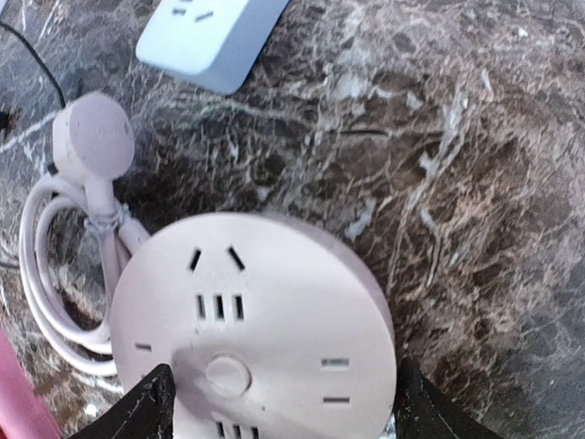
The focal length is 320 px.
Question: Work out how far the point at column 329, row 144 is from the camera's viewpoint. In m, please.
Answer: 0.114

Question: In this picture, how far from the camera is the point at column 387, row 99? In m, please.
Answer: 0.108

Question: Tell me the distance from the viewpoint to the point at column 90, row 49. In m, please.
Answer: 0.156

Question: The point at column 139, row 22 or the point at column 234, row 348, farther from camera?
Answer: point at column 139, row 22

Question: Who's closer to the camera, the point at column 30, row 210 or the point at column 43, row 53?
Answer: point at column 30, row 210

